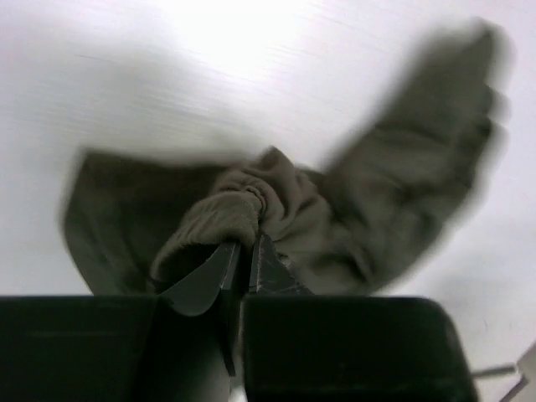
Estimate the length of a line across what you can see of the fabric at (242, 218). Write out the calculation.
True size ~ 38.9 cm
Opposite edges: (81, 270), (488, 140)
Size in the image = sqrt((488 - 81)**2 + (270 - 140)**2) = 427 px
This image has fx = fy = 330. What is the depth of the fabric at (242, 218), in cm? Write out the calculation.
Depth = focal length * true size / size in the image = 330 * 38.9 / 427 = 30.1 cm
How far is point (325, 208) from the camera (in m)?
0.290
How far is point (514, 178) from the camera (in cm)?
39.4
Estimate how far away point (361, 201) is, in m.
0.298
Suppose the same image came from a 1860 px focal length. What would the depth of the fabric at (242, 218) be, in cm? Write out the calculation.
Depth = focal length * true size / size in the image = 1860 * 38.9 / 427 = 169.4 cm
